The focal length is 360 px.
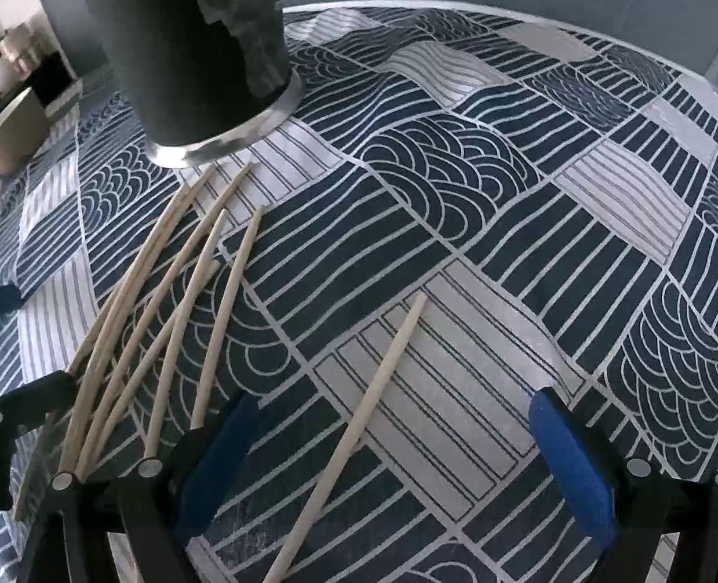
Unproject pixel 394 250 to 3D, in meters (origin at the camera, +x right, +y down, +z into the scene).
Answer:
(0.014, -0.017, 0.143)

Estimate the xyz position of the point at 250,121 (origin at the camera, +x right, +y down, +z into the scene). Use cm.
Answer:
(-6.5, -9.8, 18.3)

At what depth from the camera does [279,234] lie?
6.01 inches

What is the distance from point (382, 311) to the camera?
13.1cm

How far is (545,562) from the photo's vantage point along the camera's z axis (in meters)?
0.082

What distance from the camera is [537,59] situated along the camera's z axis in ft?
0.714

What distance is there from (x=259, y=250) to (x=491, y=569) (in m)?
0.153

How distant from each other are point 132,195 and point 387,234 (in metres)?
0.161

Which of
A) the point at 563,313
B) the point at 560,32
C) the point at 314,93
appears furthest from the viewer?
the point at 560,32

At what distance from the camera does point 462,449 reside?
10.6 centimetres

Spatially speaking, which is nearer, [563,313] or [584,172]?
[563,313]

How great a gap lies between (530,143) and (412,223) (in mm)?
91

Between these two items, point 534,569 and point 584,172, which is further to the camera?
point 584,172

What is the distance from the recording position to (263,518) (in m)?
0.101

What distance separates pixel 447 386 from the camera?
0.381 ft

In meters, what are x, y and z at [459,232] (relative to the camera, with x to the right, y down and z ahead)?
(0.042, -0.025, 0.144)

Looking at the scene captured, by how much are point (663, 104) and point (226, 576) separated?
0.430 meters

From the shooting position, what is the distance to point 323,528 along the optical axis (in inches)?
3.85

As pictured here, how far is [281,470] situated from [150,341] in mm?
80

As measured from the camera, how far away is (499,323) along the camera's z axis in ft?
0.407

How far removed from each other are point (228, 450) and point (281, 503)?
3.3 centimetres

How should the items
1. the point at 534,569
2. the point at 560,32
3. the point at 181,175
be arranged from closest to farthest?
the point at 534,569 → the point at 181,175 → the point at 560,32
